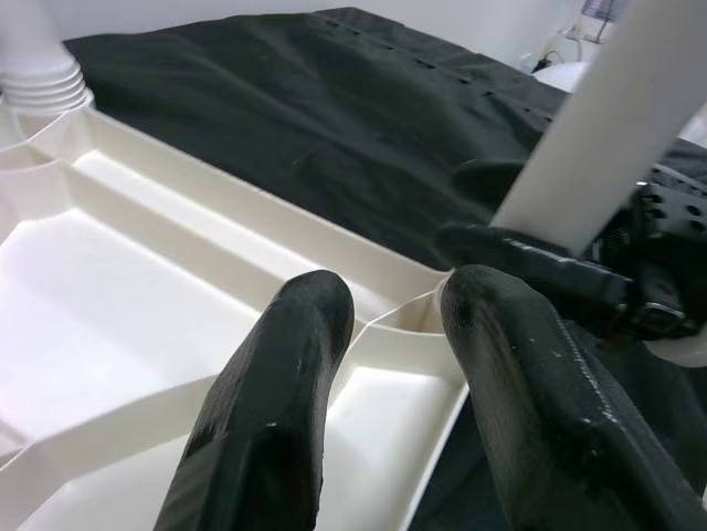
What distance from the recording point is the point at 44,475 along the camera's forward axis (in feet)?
0.509

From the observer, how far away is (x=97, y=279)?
8.94 inches

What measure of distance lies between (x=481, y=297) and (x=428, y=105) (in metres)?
0.403

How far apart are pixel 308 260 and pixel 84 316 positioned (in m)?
0.116

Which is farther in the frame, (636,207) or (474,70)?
(474,70)

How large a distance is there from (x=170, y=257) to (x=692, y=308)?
0.235m

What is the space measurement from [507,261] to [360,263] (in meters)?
0.104

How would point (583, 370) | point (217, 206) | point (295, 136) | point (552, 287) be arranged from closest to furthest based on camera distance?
point (583, 370)
point (552, 287)
point (217, 206)
point (295, 136)

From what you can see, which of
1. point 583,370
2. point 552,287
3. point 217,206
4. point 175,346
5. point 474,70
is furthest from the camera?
point 474,70

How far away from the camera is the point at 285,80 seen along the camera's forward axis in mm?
448

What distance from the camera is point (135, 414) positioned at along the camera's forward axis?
170mm

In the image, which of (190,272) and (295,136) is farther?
(295,136)

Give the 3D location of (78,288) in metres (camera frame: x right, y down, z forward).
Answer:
(-0.140, 0.011, 0.222)

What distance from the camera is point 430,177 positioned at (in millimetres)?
341

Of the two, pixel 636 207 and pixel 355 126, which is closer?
pixel 636 207

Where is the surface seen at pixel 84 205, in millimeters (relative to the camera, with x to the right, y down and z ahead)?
(-158, -35, 255)

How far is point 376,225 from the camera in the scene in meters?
0.291

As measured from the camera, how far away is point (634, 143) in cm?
13.7

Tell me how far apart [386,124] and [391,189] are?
110mm

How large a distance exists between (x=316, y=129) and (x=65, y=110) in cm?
18.1

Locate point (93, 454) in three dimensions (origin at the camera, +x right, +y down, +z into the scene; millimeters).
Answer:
(-99, 71, 165)

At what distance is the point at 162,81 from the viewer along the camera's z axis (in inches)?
15.85

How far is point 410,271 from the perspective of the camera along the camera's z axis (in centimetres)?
24.0
